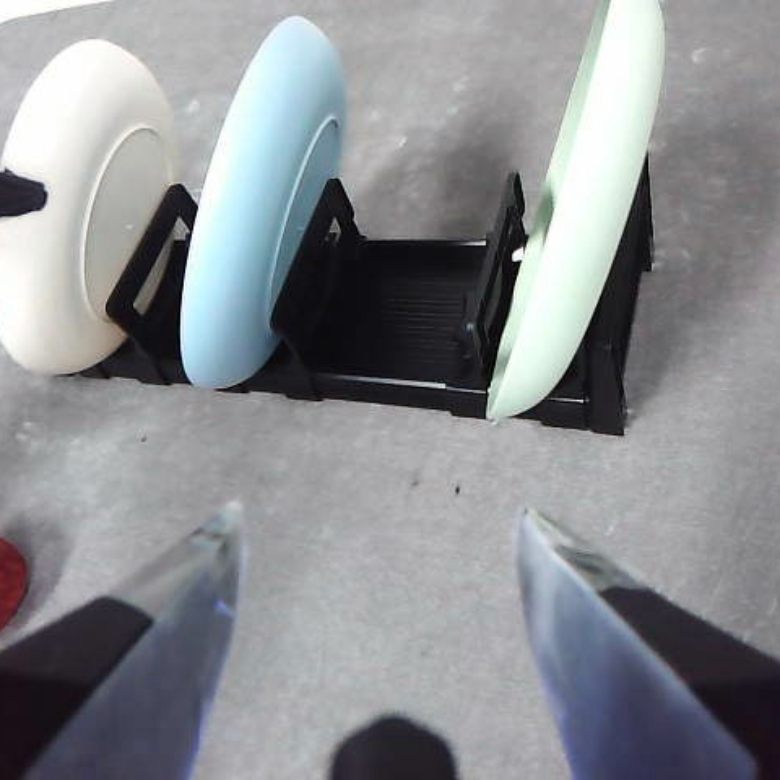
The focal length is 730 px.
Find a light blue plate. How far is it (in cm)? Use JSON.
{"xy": [277, 155], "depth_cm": 31.3}
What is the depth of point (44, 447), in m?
0.502
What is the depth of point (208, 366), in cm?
36.2
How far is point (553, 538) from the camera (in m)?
0.117
